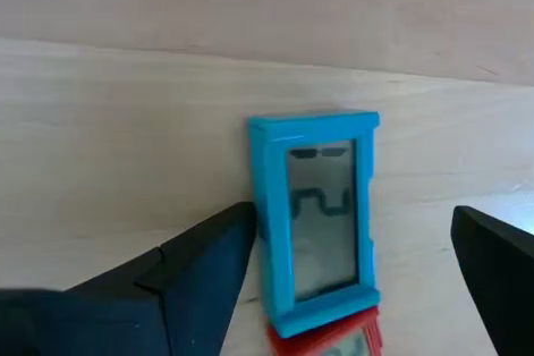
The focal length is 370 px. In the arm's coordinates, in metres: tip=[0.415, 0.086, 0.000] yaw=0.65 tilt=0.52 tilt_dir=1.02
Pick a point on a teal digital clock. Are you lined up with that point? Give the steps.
Teal digital clock: at (319, 214)
Spot straight below the gripper: (350, 219)
Error right in the picture ≈ -0.012 m
Error up in the picture ≈ 0.004 m
Picture right, in the arm's axes = (cos(yaw), sin(yaw)) = (cos(0.65), sin(0.65)) = (0.796, 0.605)
Picture up, in the arm's axes = (-sin(yaw), cos(yaw)) = (-0.605, 0.796)
Move = error right × picture right + error up × picture up = -0.012 × (0.796, 0.605) + 0.004 × (-0.605, 0.796) = (-0.012, -0.004) m
New position = tip + move = (0.415, 0.086) + (-0.012, -0.004) = (0.403, 0.082) m
Length of the move = √((-0.012)² + (-0.004)²) = 0.013 m
Lined up (within 0.02 m)? 0.013 < 0.02, so yes
